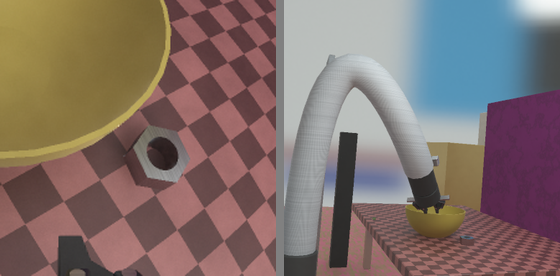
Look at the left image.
The nut at pixel (168, 152) — depth, in cm? Number only. 26.5
Please determine how far apart the nut at pixel (168, 152) and point (222, 108) are. In cm, please. Number only. 8.3
Please estimate how far point (179, 37) lies from point (256, 204). In cm, please. Number only. 16.3
what is distance between point (174, 203) and point (40, 34)
In cm, please. Number only. 16.5
